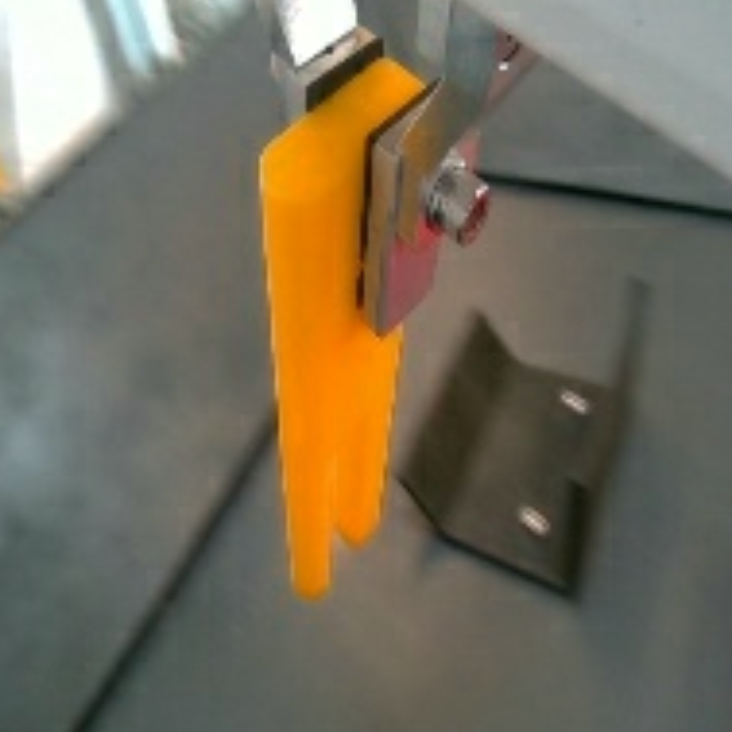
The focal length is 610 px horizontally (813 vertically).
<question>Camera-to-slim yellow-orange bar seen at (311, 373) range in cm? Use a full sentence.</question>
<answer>From where the picture was taken, the slim yellow-orange bar seen at (311, 373) is about 14.7 cm away.</answer>
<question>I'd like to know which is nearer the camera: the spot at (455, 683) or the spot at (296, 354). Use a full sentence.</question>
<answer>Of the spot at (455, 683) and the spot at (296, 354), nearest the camera position is the spot at (296, 354).</answer>
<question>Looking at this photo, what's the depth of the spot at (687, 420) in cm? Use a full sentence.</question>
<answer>The spot at (687, 420) sits 38.6 cm from the camera.</answer>
